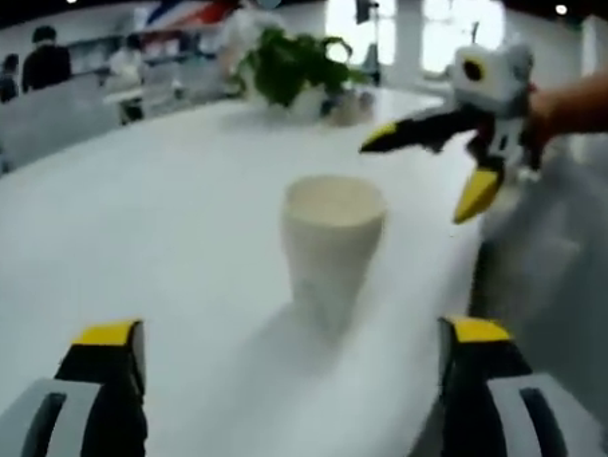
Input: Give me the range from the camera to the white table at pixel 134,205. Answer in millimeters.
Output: Its depth is about 402 millimeters.
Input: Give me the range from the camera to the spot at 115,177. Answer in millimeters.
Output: Its depth is about 503 millimeters.
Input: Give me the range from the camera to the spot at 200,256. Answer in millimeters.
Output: Its depth is about 310 millimeters.
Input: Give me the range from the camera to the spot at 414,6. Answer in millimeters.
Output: Its depth is about 3801 millimeters.
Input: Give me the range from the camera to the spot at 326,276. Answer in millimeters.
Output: Its depth is about 186 millimeters.
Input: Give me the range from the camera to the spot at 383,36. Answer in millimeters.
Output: Its depth is about 4465 millimeters.
